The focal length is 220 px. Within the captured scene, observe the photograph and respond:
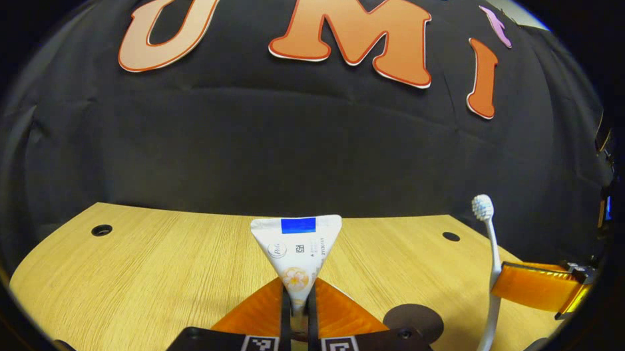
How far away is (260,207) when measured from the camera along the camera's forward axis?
19.29 inches

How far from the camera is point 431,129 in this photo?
1.623 ft

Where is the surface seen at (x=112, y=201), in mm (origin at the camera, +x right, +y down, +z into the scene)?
(-556, 71, 395)

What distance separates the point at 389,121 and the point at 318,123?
0.170 metres

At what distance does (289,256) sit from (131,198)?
1.813 ft

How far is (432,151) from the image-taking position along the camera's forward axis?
522 millimetres

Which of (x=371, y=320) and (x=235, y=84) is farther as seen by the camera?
(x=235, y=84)

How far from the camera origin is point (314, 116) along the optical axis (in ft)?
1.421

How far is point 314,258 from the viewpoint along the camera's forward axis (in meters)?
0.107

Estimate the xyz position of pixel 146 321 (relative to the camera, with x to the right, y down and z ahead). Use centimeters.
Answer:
(-20.6, 20.7, 14.1)

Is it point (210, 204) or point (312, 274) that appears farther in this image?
point (210, 204)

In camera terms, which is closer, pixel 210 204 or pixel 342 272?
pixel 342 272

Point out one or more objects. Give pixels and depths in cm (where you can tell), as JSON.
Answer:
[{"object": "white toothpaste tube", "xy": [298, 255], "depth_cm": 10.6}, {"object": "dark round coaster", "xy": [415, 322], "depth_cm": 21.4}, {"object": "toothbrush", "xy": [496, 260]}]

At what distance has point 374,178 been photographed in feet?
1.696

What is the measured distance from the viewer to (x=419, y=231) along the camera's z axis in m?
0.513

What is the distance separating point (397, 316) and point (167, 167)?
55.9cm

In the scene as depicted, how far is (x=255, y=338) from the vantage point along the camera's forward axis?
58 millimetres
